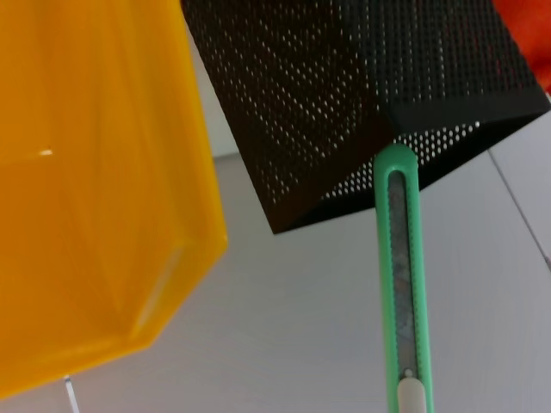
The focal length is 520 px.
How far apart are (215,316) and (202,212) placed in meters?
0.255

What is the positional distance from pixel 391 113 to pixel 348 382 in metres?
0.276

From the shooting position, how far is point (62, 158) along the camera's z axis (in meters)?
0.276

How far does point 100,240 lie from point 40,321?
6.2 centimetres

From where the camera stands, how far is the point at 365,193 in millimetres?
210

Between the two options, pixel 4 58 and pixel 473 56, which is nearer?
pixel 473 56

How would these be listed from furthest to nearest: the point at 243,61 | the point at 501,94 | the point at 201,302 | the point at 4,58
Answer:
the point at 201,302 → the point at 4,58 → the point at 243,61 → the point at 501,94

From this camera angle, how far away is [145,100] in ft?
0.355

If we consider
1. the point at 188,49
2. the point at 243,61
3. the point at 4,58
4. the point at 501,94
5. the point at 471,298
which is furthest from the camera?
the point at 471,298

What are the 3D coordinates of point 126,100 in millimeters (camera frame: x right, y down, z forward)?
(-36, -25, 121)

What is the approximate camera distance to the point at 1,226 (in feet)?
0.916

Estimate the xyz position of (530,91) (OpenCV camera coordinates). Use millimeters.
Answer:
(75, -35, 158)

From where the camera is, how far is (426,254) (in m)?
0.427

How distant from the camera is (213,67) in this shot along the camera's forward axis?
0.647 feet

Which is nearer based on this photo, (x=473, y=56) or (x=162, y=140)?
(x=162, y=140)

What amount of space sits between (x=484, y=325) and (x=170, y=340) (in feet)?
0.806

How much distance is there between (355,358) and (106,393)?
0.551ft

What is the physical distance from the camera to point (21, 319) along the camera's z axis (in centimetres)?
26.6

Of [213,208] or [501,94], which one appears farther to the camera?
[501,94]

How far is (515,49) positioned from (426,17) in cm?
3.2

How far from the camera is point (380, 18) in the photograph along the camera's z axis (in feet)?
0.482

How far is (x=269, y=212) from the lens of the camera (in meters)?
0.181

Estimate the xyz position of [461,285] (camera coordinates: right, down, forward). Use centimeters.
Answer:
(14.6, 6.3, 42.5)
